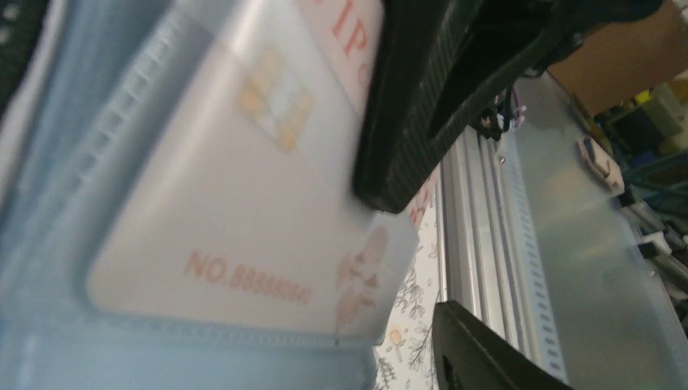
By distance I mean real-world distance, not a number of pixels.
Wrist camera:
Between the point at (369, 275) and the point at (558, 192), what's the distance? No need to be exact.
About 53 cm
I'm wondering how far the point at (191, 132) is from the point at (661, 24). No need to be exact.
About 97 cm
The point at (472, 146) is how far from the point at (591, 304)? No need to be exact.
About 24 cm
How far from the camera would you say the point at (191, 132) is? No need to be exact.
About 4 cm
